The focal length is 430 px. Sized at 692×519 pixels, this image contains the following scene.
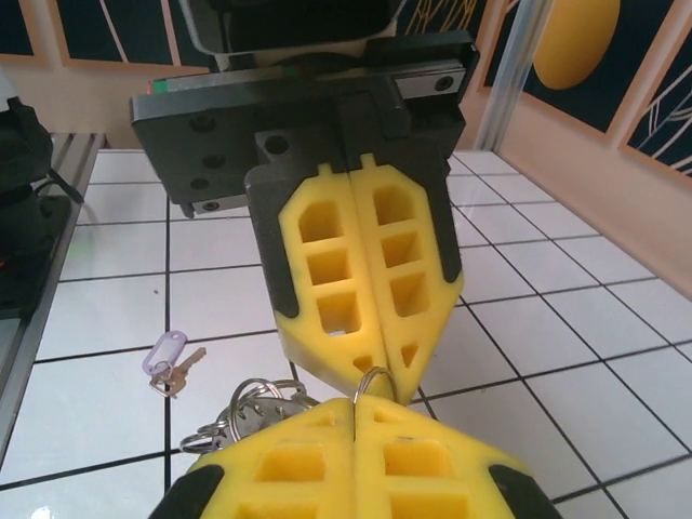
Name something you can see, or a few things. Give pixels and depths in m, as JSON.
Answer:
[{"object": "pale tag", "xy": [164, 351], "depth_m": 0.356}]

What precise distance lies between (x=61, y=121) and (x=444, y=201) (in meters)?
0.733

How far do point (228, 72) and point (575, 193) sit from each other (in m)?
0.738

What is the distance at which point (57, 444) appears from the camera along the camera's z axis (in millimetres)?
285

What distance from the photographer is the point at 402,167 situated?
116 mm

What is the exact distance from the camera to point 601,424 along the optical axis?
359mm

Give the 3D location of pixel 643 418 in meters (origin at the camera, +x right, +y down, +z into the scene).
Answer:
(0.260, 0.135, 0.369)

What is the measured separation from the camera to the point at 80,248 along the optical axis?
44.8 cm

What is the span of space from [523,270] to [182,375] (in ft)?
1.333

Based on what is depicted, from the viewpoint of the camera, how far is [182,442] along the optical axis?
0.950 ft

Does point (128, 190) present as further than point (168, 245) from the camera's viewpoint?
Yes

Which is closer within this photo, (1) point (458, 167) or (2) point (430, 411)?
(2) point (430, 411)

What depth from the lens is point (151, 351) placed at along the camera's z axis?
1.157 ft

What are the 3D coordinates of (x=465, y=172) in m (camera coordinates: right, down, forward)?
(0.213, -0.163, 0.760)

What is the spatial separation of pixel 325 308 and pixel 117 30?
2.217ft

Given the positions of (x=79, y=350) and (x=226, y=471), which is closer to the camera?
(x=226, y=471)

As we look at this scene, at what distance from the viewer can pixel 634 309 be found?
49.5 centimetres

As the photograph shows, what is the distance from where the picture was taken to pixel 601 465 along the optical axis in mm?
328
